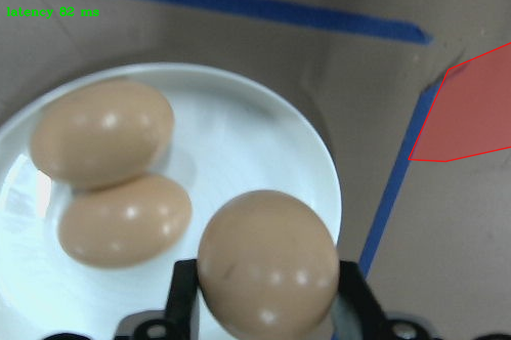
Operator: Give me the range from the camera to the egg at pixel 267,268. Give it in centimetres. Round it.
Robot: 12 cm
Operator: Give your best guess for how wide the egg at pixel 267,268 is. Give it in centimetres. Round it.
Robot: 4 cm
